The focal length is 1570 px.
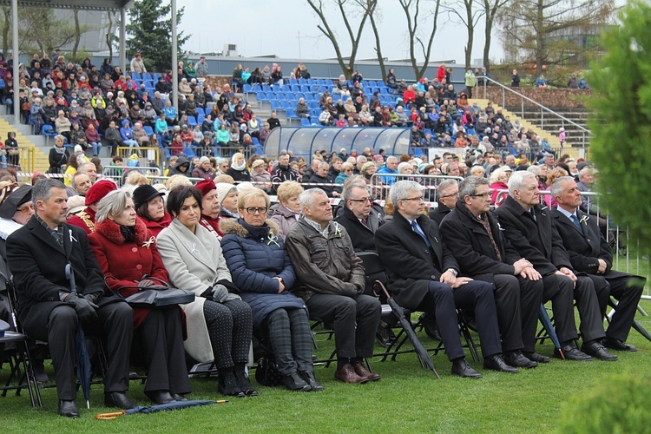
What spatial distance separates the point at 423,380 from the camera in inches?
478

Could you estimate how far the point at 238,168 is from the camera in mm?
28868

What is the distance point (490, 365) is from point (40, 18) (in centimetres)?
4977

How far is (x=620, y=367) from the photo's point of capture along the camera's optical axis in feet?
42.7

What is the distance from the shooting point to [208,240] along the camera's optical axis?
12131mm

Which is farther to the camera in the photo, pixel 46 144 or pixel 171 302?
pixel 46 144

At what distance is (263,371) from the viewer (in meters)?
12.0

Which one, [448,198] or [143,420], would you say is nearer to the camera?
[143,420]

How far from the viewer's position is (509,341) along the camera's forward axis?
42.8ft

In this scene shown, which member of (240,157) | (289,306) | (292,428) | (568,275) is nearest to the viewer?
(292,428)

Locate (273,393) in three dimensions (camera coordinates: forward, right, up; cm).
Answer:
(1132, -37, -128)

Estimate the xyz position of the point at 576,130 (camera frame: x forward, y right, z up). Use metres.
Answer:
(65.66, 10.54, 3.62)

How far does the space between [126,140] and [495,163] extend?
457 inches

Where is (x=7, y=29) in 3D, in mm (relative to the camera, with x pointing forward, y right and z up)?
(66434, -13500, 7938)

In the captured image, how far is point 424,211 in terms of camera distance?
13.9 metres

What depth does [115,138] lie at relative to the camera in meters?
42.1

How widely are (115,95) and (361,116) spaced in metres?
12.1

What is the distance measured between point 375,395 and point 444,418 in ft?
4.07

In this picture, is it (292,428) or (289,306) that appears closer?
(292,428)

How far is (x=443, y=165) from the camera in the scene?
31.9 metres

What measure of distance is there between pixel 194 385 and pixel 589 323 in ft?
13.1

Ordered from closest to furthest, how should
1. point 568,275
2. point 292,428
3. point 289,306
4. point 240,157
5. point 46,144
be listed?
point 292,428
point 289,306
point 568,275
point 240,157
point 46,144

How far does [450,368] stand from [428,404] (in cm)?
227
